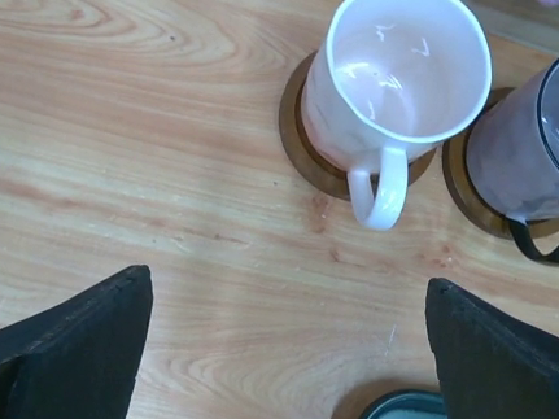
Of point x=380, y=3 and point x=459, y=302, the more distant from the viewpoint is point x=380, y=3.
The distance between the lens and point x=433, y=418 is thirty-two centimetres.
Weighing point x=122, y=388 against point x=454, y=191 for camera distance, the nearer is point x=122, y=388.
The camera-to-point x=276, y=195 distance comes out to thirty-three centimetres.
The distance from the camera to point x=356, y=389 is thirty-two centimetres.
